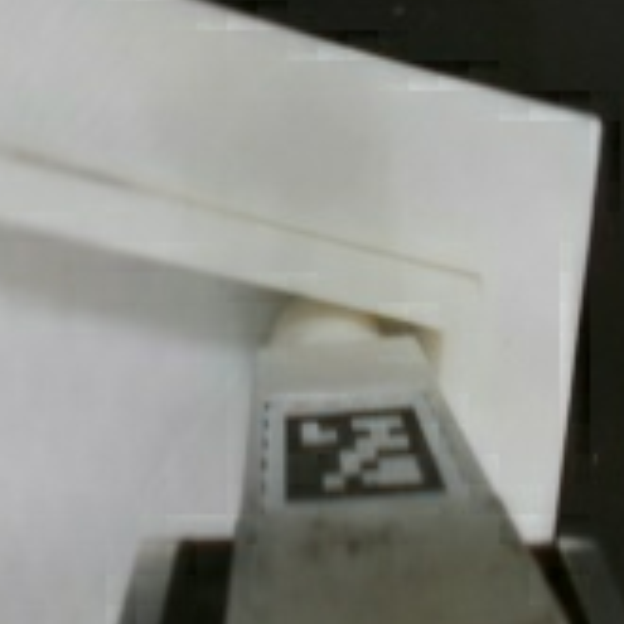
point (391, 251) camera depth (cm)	12
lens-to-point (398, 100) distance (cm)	11
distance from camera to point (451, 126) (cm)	12
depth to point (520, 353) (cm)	12
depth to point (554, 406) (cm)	12
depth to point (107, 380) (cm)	15
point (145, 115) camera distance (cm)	11
